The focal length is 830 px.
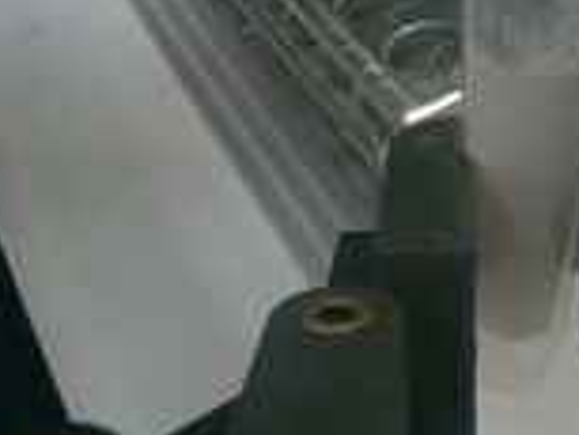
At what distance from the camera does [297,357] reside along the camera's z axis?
6.8 centimetres

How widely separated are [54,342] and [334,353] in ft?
0.62

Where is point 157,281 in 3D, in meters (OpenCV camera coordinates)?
(-0.036, 0.018, 0.251)

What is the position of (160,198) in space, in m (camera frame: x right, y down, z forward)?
(-0.039, -0.006, 0.273)

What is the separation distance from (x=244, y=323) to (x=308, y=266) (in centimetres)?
2.4

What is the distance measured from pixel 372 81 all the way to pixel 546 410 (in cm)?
9.1

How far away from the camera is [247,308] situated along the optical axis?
0.776 ft

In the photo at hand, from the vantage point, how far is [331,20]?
0.19 m

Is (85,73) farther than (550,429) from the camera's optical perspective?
Yes

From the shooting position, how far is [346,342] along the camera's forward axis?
0.07 meters

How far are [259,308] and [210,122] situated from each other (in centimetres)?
8.2

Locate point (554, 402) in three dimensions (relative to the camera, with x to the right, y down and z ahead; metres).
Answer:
(0.065, 0.046, 0.196)

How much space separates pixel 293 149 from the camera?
0.27 m

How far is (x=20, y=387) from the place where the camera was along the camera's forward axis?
0.880ft

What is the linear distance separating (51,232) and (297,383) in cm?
22.1

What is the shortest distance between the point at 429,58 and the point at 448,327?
0.370 feet

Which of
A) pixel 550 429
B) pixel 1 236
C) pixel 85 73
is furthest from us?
pixel 85 73

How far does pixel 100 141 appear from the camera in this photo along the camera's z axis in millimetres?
296

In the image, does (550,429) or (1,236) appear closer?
(550,429)

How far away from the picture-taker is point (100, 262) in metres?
0.26

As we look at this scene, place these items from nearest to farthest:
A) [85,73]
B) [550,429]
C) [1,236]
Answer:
1. [550,429]
2. [1,236]
3. [85,73]

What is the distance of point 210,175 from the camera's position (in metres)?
0.27
